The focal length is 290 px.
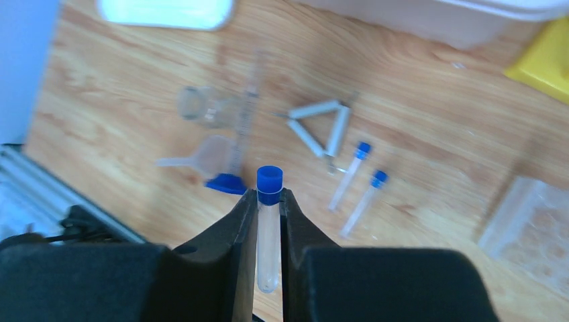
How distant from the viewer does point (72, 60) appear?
46.1cm

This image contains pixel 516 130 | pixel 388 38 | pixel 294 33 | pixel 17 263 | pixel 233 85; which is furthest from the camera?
pixel 233 85

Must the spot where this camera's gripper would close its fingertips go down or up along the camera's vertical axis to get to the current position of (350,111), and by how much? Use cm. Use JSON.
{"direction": "up", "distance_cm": 7.2}

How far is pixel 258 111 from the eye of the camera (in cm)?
35.0

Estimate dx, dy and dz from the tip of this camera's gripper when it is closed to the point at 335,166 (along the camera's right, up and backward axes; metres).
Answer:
(0.065, 0.011, -0.171)

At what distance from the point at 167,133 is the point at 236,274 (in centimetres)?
36.2

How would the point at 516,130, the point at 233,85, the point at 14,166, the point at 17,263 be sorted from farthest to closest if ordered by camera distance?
the point at 14,166, the point at 233,85, the point at 516,130, the point at 17,263

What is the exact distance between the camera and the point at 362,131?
30.9cm

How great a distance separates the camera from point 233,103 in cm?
36.1

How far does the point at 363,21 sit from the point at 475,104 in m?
0.140

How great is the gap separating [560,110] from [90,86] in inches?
22.99

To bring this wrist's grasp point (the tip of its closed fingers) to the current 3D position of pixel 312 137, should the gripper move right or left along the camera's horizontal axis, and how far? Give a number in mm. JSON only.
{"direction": "right", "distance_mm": 40}

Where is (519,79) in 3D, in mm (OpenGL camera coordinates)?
(214, 72, -257)

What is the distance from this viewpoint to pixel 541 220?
255 millimetres

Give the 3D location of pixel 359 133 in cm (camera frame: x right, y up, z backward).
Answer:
(8.3, 2.7, -31.1)

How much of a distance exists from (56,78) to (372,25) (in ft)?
1.643

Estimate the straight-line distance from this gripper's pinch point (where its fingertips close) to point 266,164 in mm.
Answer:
200

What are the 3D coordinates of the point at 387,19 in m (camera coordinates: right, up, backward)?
(0.097, 0.128, -0.263)

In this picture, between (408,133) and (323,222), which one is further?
(323,222)

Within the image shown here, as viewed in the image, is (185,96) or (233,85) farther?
(233,85)

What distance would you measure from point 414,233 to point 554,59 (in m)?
0.193

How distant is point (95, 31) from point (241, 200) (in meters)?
0.470

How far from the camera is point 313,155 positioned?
0.328 metres

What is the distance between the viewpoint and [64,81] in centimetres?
46.8

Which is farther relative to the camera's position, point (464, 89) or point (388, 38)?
point (388, 38)

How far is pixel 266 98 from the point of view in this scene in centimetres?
34.6

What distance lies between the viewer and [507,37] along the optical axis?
0.862 feet
